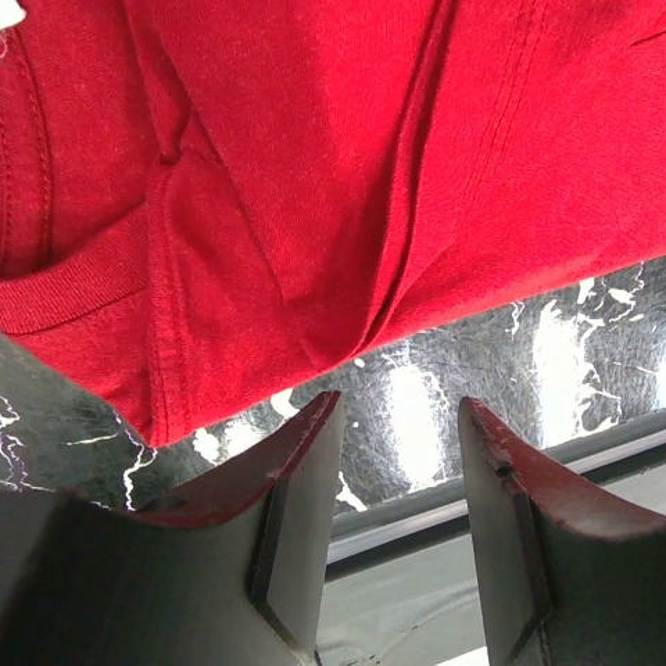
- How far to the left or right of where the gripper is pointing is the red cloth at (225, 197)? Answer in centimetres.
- left by 4.5 centimetres
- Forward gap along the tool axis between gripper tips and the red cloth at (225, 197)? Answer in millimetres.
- 34 millimetres
